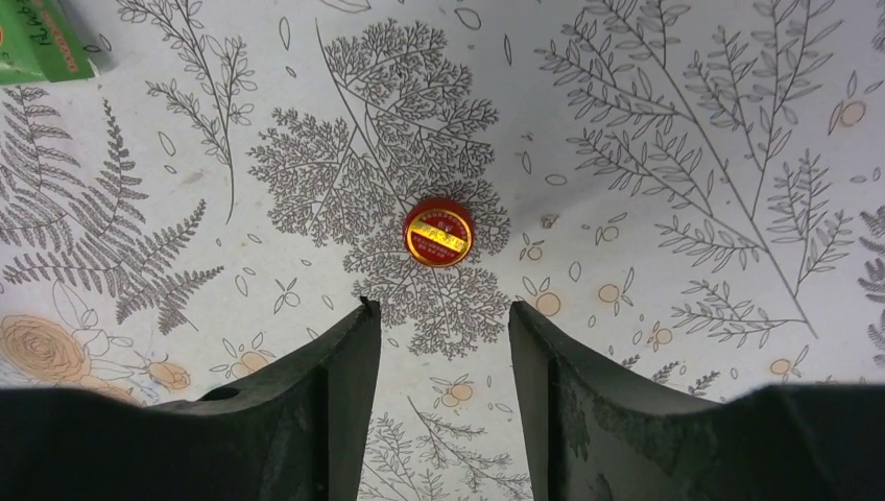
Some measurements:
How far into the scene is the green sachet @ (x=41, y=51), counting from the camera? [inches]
5.1 inches.
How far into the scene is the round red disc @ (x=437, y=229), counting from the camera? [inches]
6.4 inches.
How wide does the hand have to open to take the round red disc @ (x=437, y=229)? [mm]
25 millimetres.
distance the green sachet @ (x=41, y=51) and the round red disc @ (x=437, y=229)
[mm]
128 millimetres.
